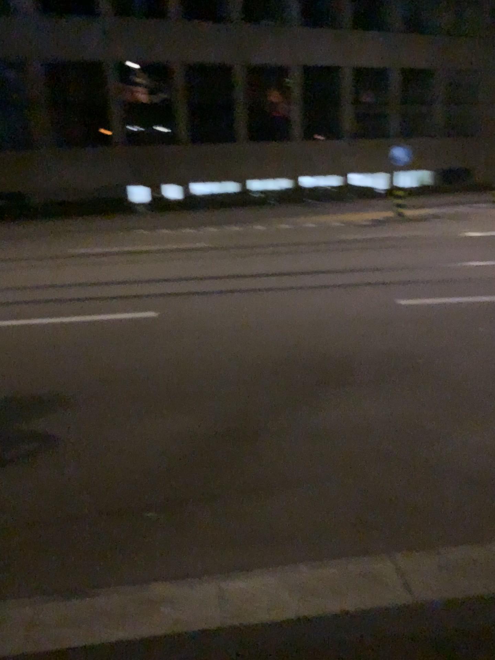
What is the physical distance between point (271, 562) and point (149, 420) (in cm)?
168

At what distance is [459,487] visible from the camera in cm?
292

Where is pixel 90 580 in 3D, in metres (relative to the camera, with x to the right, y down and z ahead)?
(-0.67, 1.10, 2.37)

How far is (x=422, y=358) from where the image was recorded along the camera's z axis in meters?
4.56

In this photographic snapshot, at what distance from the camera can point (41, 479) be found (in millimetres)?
3230

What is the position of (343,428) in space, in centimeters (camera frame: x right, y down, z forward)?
(63, 68, 360)

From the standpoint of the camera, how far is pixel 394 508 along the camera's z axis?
277 cm

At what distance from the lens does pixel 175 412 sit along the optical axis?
13.0 ft

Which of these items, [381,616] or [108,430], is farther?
[108,430]

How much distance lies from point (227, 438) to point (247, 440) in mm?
142

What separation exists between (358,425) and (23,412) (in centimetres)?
246

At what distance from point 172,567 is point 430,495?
4.45 ft

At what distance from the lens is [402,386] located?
4.13 m

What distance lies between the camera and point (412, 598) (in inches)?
81.6

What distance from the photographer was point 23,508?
2.97 m

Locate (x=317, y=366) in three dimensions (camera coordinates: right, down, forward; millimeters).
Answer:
(582, 357, 4562)

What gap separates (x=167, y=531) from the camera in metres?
2.70

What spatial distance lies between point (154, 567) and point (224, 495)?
62 centimetres

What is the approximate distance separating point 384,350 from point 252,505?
231cm
